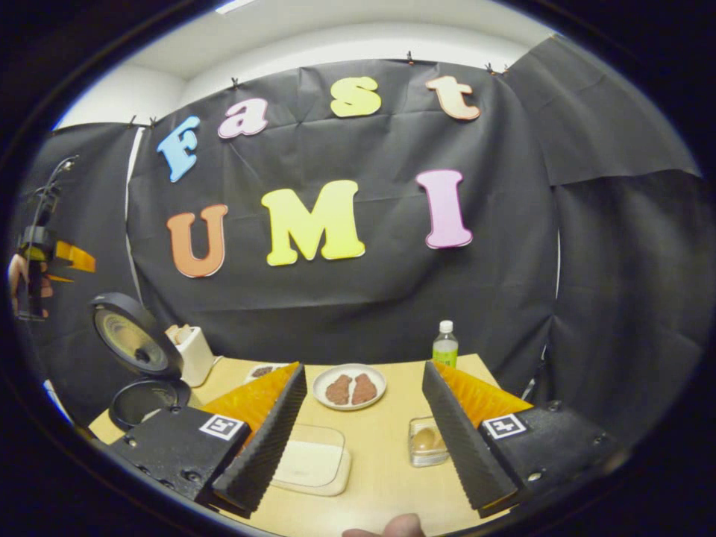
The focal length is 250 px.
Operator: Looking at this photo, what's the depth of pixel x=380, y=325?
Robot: about 83.4 centimeters
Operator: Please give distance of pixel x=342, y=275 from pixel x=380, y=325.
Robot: about 24.3 centimeters
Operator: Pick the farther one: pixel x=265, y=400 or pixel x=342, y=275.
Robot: pixel x=342, y=275
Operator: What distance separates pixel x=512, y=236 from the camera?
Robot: about 74.3 centimeters
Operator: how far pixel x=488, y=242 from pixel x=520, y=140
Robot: about 54.8 centimeters
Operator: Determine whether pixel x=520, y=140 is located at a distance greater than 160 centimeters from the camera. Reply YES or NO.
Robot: NO
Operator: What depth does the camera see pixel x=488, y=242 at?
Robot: about 76.4 centimeters
